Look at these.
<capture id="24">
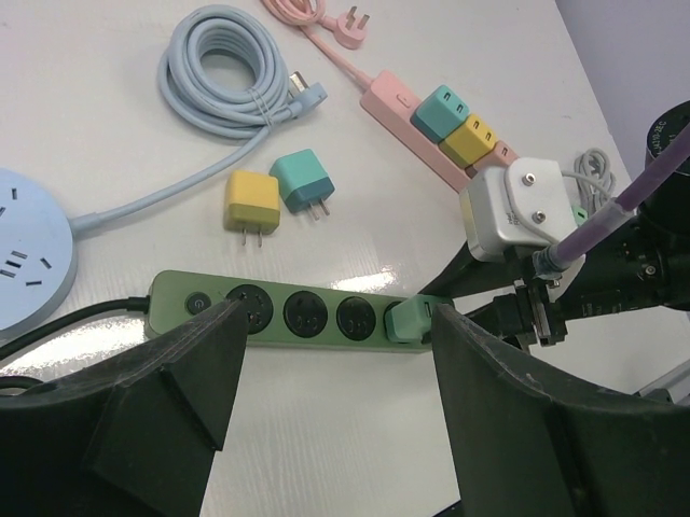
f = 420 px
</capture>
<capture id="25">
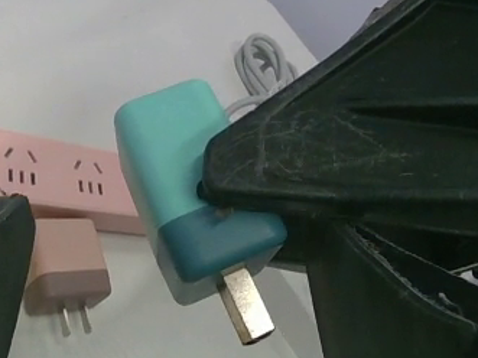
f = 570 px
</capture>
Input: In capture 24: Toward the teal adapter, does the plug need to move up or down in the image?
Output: Down.
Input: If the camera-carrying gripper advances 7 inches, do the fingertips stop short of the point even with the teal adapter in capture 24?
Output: No.
